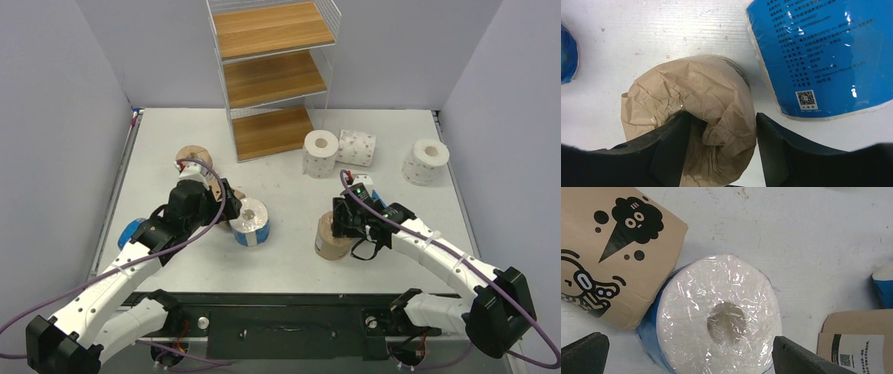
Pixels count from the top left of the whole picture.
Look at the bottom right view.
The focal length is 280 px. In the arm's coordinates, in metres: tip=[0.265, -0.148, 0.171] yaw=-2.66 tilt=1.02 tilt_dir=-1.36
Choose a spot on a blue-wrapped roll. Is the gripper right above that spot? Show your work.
Blue-wrapped roll: at (717, 322)
Going straight down, the gripper lands at: (657, 337)
Gap right in the picture: about 0.046 m
Gap up in the picture: about 0.012 m
Picture right, in the arm's axes = (cos(yaw), sin(yaw)) = (cos(-2.66), sin(-2.66)) = (-0.886, -0.463)
Picture up, in the arm's axes = (-sin(yaw), cos(yaw)) = (0.463, -0.886)
Move = gap right * picture right + gap up * picture up = 0.046 * (-0.886, -0.463) + 0.012 * (0.463, -0.886) = (-0.035, -0.032) m
Goal = tip + move = (0.265, -0.148) + (-0.035, -0.032) = (0.230, -0.180) m
Distance to move = sqrt((-0.035)^2 + (-0.032)^2) = 0.047 m
Lined up (within 0.02 m)? 0.047 >= 0.02, so no
